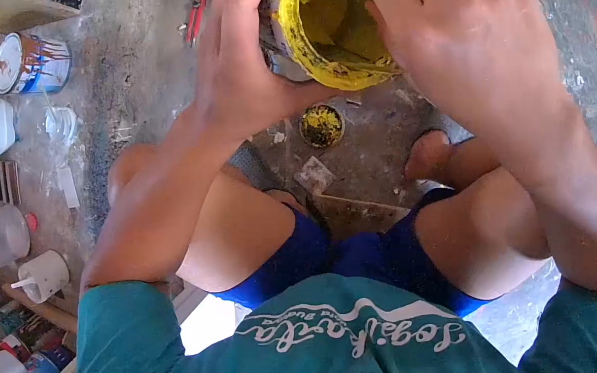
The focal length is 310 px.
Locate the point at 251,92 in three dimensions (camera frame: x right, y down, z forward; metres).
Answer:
(-0.033, -0.064, 0.207)

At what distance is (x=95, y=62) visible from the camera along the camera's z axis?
17.52 inches

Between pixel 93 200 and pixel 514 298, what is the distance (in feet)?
3.702

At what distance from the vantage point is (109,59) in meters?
0.482

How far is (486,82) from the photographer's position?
123 mm

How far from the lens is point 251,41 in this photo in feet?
0.559

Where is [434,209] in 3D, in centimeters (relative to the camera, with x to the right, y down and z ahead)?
(19.8, 3.4, 42.4)

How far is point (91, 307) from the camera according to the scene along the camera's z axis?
249 millimetres

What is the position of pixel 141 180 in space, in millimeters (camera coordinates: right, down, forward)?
(-151, -5, 275)

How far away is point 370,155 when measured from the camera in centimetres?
71.5

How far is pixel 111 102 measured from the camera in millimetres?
517

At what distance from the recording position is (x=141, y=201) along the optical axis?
27.8 cm

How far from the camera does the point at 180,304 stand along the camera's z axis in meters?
0.641
